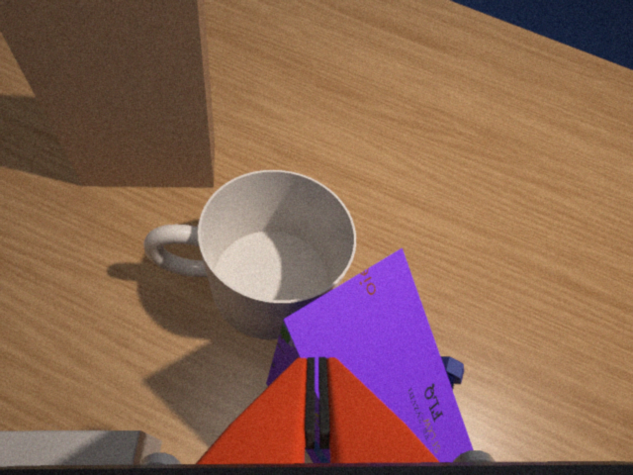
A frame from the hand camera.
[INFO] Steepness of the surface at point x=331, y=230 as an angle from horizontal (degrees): 87
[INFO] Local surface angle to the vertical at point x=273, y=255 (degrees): 90
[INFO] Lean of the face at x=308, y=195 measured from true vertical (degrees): 2
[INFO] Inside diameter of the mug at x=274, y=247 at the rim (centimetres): 7.8
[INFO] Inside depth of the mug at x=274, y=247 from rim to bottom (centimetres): 5.8
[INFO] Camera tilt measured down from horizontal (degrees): 56
